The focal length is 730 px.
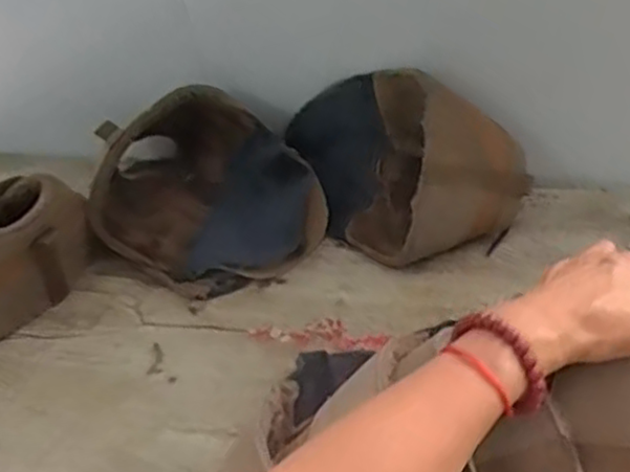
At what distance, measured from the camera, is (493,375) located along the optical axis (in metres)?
0.353

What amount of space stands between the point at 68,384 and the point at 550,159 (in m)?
0.523

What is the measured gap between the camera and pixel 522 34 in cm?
73.7

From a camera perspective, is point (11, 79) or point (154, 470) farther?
point (11, 79)

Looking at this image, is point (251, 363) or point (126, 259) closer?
point (251, 363)

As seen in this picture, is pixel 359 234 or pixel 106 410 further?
pixel 359 234

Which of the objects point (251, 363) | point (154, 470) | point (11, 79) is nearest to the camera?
point (154, 470)

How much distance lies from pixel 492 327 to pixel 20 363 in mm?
486

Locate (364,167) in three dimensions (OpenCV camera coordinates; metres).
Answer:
(0.054, -0.071, 0.752)

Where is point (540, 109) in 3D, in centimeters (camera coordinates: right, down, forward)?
(24.5, -13.8, 75.7)

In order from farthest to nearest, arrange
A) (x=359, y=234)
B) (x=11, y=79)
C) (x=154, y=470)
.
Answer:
(x=11, y=79) → (x=359, y=234) → (x=154, y=470)

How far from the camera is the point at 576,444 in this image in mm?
387

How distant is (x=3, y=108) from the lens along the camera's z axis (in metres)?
1.014

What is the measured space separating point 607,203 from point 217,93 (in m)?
0.423

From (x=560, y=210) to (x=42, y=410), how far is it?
20.25 inches

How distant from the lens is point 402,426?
0.330 m

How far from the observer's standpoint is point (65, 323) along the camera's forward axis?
729 millimetres

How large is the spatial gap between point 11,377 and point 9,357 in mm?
23

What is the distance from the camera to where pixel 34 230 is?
685mm

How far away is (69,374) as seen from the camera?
2.219 ft

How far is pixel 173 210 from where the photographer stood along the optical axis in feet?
2.654

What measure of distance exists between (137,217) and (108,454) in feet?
0.884

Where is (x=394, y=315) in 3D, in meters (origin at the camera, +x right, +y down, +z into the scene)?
(0.076, 0.074, 0.668)
